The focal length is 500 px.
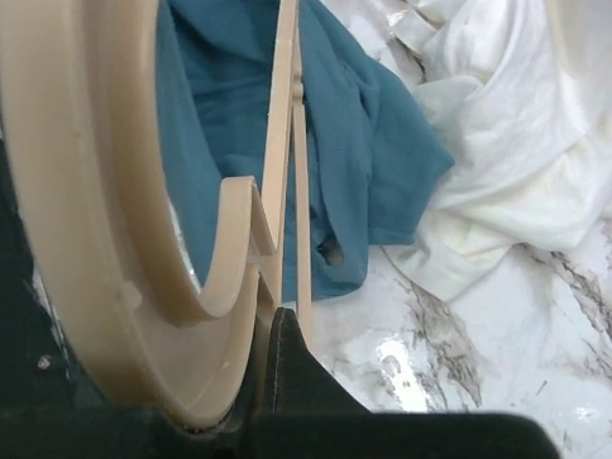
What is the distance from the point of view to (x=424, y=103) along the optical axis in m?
0.370

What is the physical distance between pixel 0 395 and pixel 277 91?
0.339 metres

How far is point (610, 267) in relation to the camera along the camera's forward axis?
385mm

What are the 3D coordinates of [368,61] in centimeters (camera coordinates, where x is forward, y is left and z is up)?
(37.0, -4.5, 12.2)

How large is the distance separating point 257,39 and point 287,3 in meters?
0.196

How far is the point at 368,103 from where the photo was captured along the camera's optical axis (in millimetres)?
367

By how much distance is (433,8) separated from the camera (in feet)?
1.327

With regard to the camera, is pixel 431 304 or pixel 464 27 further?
pixel 431 304

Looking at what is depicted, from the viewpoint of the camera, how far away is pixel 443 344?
0.373 metres

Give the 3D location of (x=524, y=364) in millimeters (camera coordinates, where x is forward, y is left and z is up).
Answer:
(369, -163, -101)

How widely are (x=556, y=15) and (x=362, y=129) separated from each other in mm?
160

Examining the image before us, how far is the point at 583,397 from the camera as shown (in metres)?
0.364

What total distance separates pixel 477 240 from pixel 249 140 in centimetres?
19.1

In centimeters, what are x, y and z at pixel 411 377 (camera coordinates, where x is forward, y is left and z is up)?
(36.8, -7.9, -11.1)

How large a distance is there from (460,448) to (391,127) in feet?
1.119

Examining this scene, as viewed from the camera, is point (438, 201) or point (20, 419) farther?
point (438, 201)

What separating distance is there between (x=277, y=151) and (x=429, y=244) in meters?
0.234

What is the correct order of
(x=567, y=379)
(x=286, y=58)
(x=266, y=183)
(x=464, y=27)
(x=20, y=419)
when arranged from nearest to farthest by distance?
1. (x=20, y=419)
2. (x=266, y=183)
3. (x=286, y=58)
4. (x=464, y=27)
5. (x=567, y=379)

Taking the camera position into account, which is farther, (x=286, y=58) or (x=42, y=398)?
(x=42, y=398)

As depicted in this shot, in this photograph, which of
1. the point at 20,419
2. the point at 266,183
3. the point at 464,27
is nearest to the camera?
the point at 20,419

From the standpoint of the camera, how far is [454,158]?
34.5cm

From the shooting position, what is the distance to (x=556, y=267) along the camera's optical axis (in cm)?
38.5

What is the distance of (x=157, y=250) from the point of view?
0.196 feet
